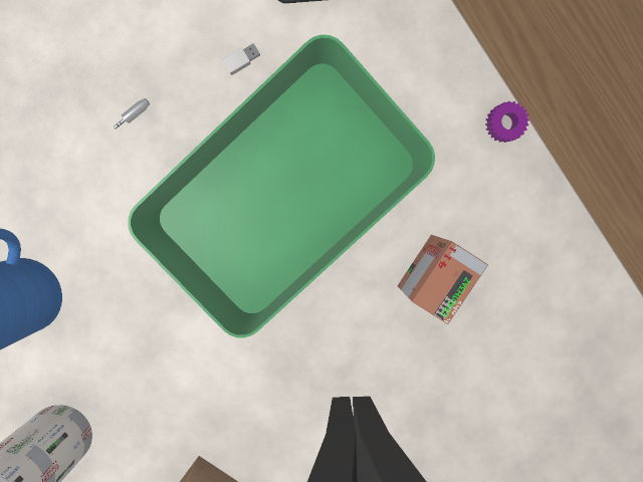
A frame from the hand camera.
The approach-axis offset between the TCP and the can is 277 mm.
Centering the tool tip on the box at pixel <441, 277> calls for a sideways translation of 96 mm to the right.
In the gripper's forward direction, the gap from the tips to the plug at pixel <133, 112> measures 307 mm.
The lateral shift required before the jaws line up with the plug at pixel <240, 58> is 89 mm to the left.
